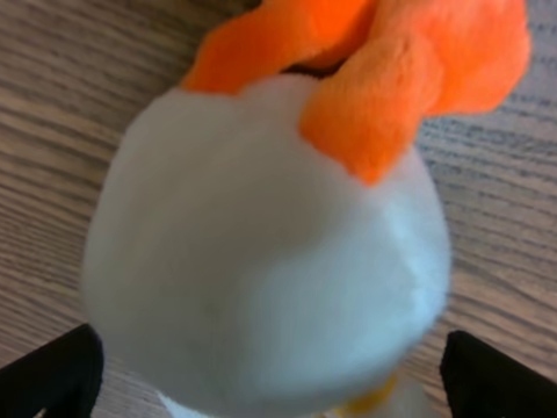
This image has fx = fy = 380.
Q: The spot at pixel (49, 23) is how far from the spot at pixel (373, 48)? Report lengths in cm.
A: 10.3
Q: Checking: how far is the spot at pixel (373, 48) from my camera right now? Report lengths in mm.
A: 67
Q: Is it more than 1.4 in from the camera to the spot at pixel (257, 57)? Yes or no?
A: yes
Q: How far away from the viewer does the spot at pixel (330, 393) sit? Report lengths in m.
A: 0.071
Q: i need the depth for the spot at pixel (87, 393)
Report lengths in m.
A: 0.087
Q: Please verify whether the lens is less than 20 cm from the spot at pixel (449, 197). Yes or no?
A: yes
